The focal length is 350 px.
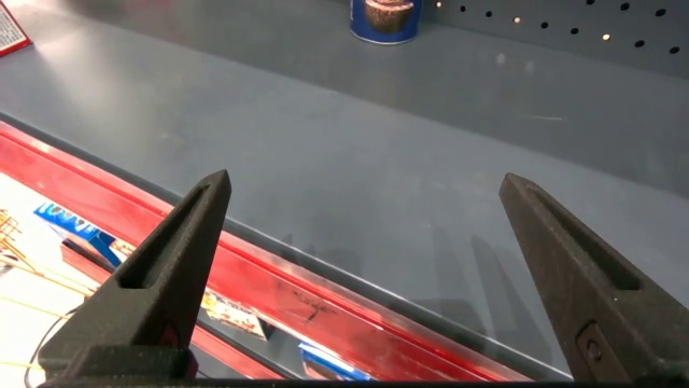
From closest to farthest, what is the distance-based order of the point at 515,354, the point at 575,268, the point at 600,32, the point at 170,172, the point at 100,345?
1. the point at 100,345
2. the point at 575,268
3. the point at 515,354
4. the point at 170,172
5. the point at 600,32

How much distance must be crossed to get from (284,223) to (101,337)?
0.484 feet

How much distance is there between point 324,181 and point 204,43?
8.20 inches

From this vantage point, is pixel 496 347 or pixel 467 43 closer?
pixel 496 347

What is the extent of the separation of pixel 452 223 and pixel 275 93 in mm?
174

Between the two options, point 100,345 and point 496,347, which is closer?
point 100,345

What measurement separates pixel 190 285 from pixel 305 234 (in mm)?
119

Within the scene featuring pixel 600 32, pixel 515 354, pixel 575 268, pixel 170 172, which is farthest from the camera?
pixel 600 32

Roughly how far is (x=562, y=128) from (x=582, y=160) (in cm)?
3.3

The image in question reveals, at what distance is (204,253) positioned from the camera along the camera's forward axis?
9.9cm

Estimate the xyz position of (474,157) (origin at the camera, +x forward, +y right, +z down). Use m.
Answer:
(0.247, 0.094, -0.024)

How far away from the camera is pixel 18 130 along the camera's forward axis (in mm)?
246

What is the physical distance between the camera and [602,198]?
0.744 feet

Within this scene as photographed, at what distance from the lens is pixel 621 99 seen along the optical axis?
0.296 metres

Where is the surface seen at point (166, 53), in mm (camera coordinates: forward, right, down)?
(322, -160, -128)

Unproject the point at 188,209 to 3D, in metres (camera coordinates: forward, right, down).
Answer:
(0.100, -0.043, 0.005)

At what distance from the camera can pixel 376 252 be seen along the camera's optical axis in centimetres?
20.1

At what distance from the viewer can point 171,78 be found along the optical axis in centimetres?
29.7

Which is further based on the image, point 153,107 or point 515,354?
point 153,107

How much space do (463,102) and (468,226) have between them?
0.120 metres

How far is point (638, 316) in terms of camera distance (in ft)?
0.226

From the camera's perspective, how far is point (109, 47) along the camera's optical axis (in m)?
0.325

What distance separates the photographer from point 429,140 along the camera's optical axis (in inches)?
10.10
